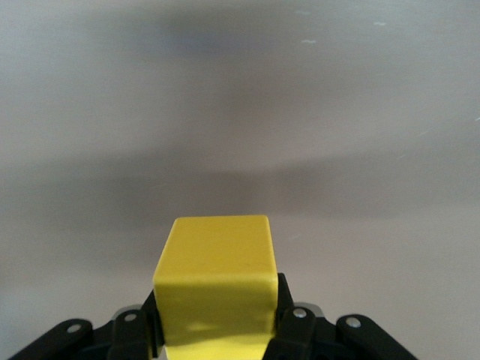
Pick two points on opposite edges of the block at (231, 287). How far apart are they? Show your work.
True size ≈ 4.9 cm
Opposite edges: (154, 287), (277, 287)
Size in the image = 277 - 154 = 123 px
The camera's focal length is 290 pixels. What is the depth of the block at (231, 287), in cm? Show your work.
Distance from the camera = focal length × true size / size in the image = 290 × 4.9 / 123 = 11.6 cm
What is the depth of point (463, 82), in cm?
17.3
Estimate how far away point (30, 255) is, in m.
0.32
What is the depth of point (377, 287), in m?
0.27
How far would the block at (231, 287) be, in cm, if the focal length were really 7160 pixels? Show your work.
Distance from the camera = focal length × true size / size in the image = 7160 × 4.9 / 123 = 285.2 cm
